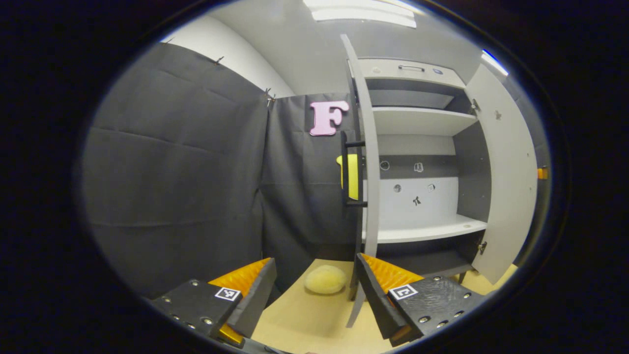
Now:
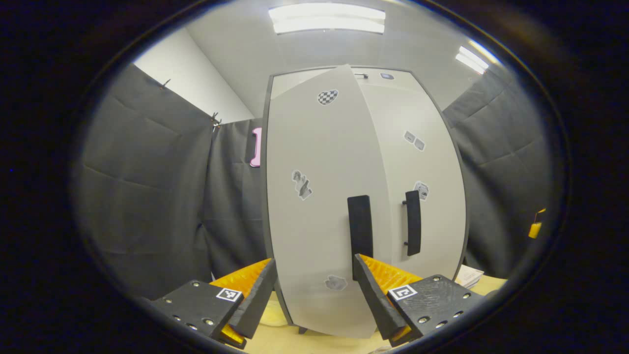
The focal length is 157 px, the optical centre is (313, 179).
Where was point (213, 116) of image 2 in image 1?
[266, 91]
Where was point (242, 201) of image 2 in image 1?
[303, 167]
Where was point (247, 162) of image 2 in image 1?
[307, 132]
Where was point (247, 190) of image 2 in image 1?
[308, 156]
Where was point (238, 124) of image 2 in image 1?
[293, 98]
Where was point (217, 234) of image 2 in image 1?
[275, 198]
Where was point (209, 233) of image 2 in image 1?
[265, 198]
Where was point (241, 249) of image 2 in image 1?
[297, 212]
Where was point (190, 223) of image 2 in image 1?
[248, 187]
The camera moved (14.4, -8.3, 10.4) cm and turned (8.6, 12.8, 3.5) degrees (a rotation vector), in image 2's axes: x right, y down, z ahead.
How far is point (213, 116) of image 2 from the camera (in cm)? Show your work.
Same point in image 1: (266, 91)
Lens distortion: too large to triangulate
Depth by eye ≈ 112.4 cm
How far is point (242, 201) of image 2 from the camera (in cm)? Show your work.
Same point in image 1: (303, 167)
Lens distortion: too large to triangulate
Depth by eye ≈ 89.6 cm
